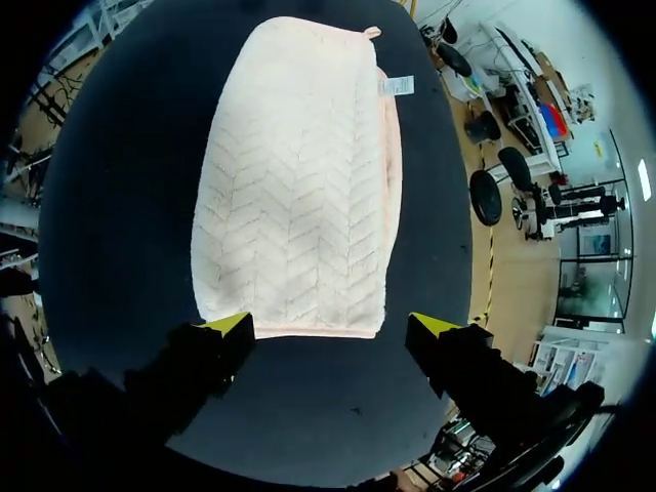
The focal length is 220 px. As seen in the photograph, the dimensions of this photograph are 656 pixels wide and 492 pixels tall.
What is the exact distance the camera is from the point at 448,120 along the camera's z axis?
0.29 metres

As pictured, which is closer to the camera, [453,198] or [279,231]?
[279,231]

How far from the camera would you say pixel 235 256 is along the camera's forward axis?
0.499 feet

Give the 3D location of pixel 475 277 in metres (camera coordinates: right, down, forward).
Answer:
(0.968, 0.227, 1.233)

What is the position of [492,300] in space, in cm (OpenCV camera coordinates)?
(124.4, 44.4, 130.8)

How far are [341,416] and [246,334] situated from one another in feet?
0.69

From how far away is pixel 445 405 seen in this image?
263 millimetres

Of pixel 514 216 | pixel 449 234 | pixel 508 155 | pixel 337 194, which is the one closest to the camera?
pixel 337 194

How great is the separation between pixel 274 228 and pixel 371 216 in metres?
0.09

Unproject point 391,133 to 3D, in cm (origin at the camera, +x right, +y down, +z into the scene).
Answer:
(7.1, -13.6, 23.5)

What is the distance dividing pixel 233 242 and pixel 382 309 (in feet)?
0.44

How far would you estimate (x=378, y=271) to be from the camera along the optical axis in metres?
0.18

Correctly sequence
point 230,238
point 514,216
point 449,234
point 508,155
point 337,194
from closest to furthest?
point 230,238
point 337,194
point 449,234
point 508,155
point 514,216

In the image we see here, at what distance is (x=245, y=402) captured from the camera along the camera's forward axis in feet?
0.56

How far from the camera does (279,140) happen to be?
0.557ft

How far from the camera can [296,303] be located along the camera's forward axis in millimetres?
159

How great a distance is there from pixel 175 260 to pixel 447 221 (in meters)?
0.32

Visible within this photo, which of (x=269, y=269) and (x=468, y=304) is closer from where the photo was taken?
(x=269, y=269)

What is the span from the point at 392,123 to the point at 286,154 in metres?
0.15

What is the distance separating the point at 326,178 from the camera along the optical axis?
0.18 meters

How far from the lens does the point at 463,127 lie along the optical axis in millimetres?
1266

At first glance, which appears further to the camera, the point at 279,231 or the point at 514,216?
the point at 514,216

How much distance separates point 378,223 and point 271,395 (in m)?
0.21
